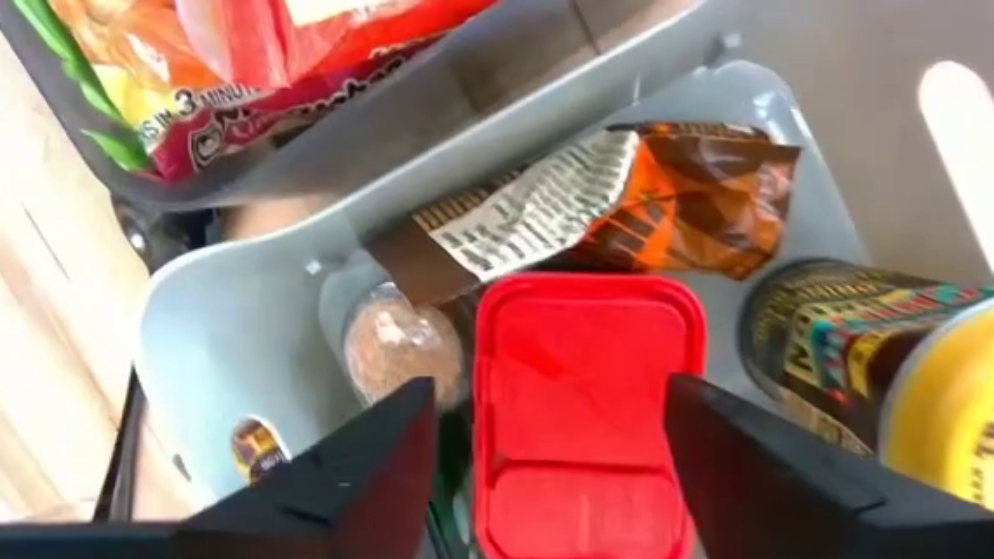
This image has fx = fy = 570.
If a cover slid in from the right edge of the image, would the small spice jar at (390, 349) be hidden after or before the brown wrapper?
after
If the red-lidded jar at (582, 420) were pushed sideways until it fit snugly against the yellow-lidded jar at (930, 383), which way would it travel in the photo, left or right?
right
Pick the item nearer the photo's left edge: the red-lidded jar at (582, 420) or the small spice jar at (390, 349)?
the small spice jar
If the two objects were slid sideways until they lined up along the camera's line of sight, which would be blocked from view, the yellow-lidded jar at (930, 383) or the brown wrapper?
the brown wrapper
If the camera moved only as far as the small spice jar at (390, 349) is away, would it still fall short of the yellow-lidded jar at (930, 383)?
no
If this photo were mirrored by mistake, on which side of the square lid would the yellow-lidded jar at (930, 383) appear, left or right?
left
